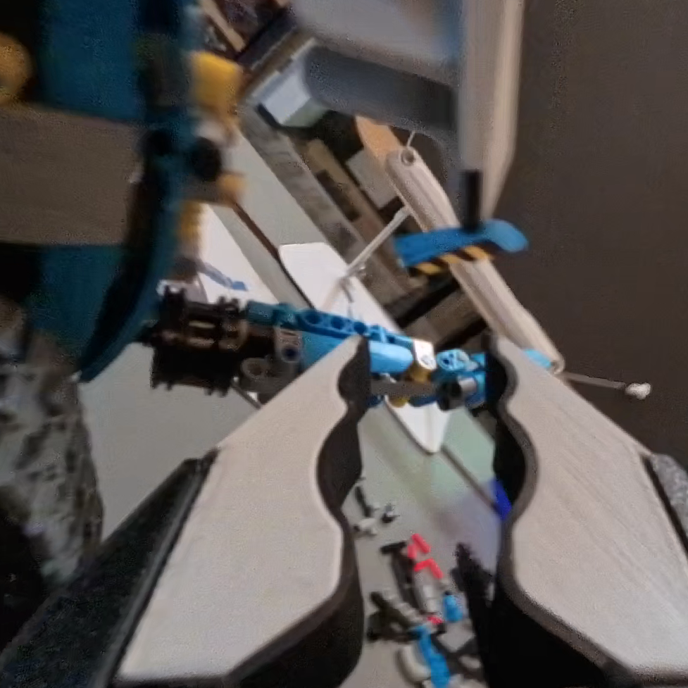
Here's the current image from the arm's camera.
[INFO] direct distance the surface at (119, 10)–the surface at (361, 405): 78 mm
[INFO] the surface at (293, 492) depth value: 87 mm
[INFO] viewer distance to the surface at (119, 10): 99 mm
